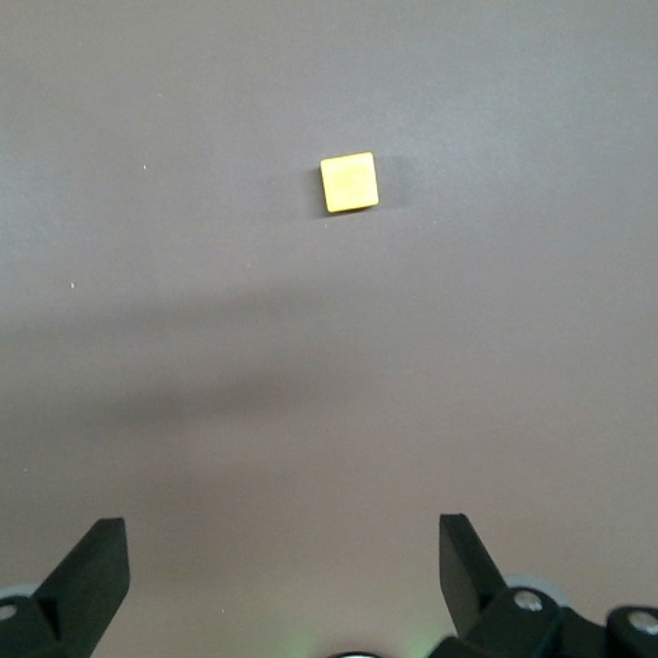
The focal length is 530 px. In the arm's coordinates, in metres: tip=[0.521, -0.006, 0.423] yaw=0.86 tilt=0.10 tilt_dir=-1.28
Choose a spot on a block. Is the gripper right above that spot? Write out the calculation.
Block: at (347, 181)
Going straight down, the gripper lands at: (326, 305)
Error right in the picture ≈ 0.022 m
Error up in the picture ≈ 0.129 m
Picture right, in the arm's axes = (cos(yaw), sin(yaw)) = (cos(0.86), sin(0.86)) = (0.652, 0.758)
Picture up, in the arm's axes = (-sin(yaw), cos(yaw)) = (-0.758, 0.652)
Move = error right × picture right + error up × picture up = 0.022 × (0.652, 0.758) + 0.129 × (-0.758, 0.652) = (-0.083, 0.101) m
New position = tip + move = (0.521, -0.006) + (-0.083, 0.101) = (0.438, 0.095) m
Length of the move = √((-0.083)² + 0.101²) = 0.131 m
Lined up (within 0.02 m)? 0.131 ≥ 0.02, so no
